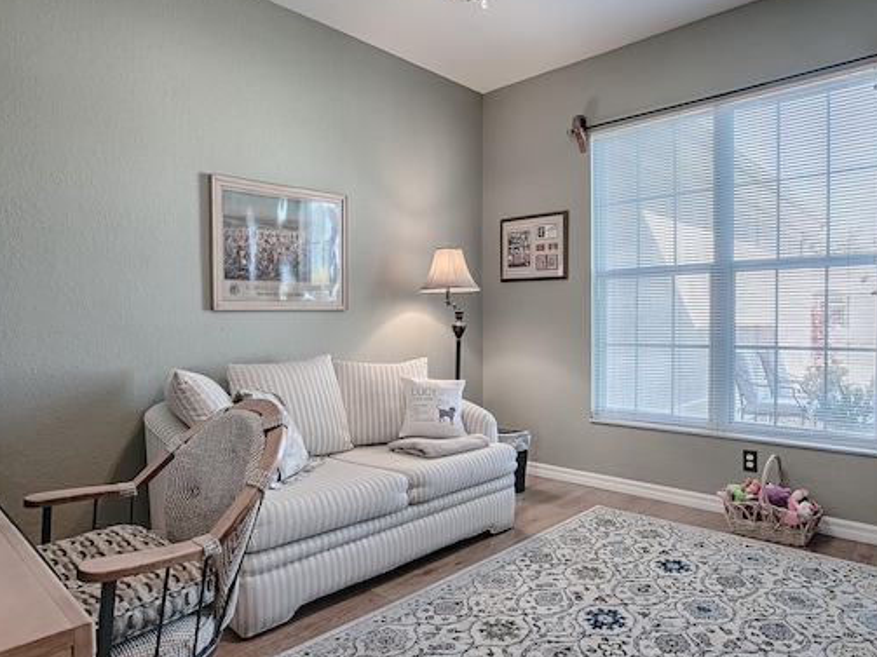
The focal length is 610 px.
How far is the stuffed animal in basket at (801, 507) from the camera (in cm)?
303.1
